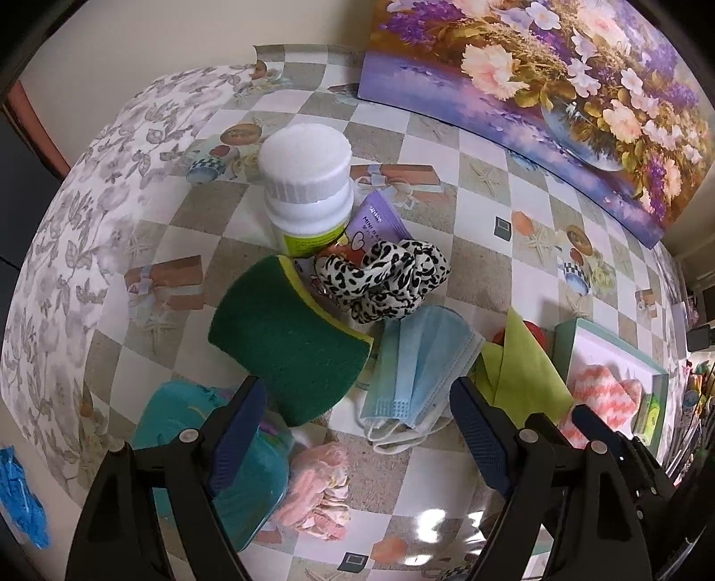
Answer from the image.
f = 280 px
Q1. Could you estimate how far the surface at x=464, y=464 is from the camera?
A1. 182mm

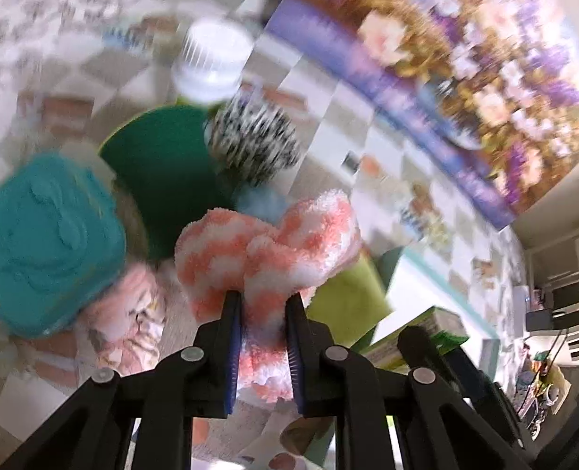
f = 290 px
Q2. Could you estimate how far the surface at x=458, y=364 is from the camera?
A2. 150mm

